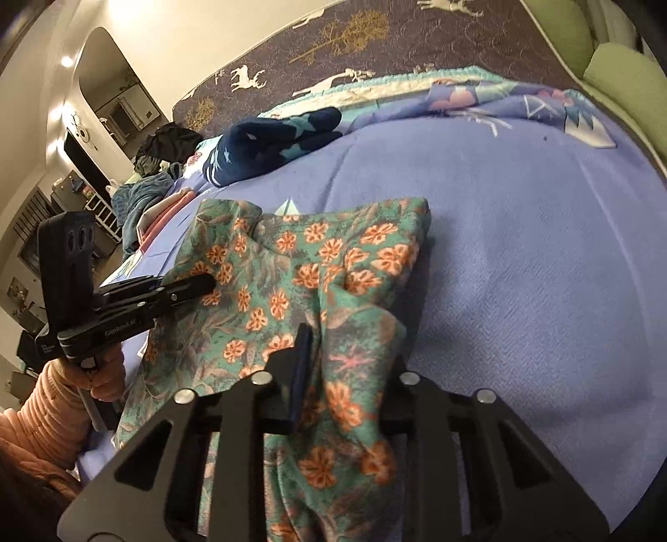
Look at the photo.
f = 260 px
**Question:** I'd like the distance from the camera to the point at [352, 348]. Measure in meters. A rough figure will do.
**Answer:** about 0.09 meters

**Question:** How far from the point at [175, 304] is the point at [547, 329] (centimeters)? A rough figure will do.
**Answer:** about 25 centimeters

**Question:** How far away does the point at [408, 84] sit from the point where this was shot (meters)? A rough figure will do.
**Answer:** about 0.55 meters

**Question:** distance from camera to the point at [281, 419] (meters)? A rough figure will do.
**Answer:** about 0.07 meters

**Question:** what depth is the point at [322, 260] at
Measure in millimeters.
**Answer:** about 160 millimeters

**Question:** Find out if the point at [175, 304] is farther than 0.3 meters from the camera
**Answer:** no

